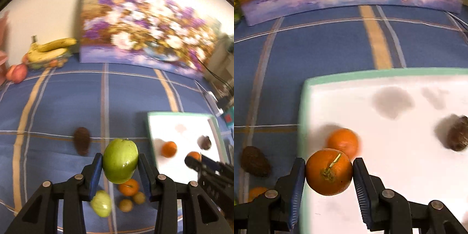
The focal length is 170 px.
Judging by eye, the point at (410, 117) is 21.5 centimetres from the camera.
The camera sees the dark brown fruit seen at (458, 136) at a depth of 17.4 centimetres.
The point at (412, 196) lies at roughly 17.3 centimetres from the camera.
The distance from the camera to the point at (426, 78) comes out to 22.9 centimetres.
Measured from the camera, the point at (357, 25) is 29.5 centimetres away.
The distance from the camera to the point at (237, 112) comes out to 22.9 centimetres.
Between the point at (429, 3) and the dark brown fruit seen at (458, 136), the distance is 35.5 centimetres.
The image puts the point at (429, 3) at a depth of 32.4 centimetres.
